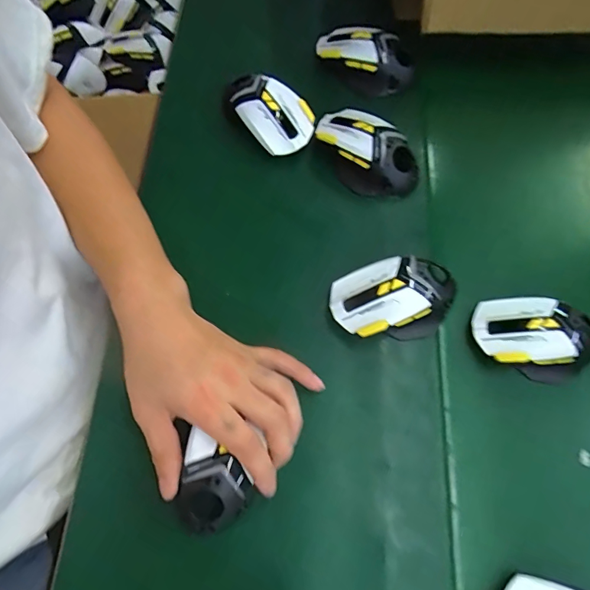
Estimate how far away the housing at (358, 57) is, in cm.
50.8
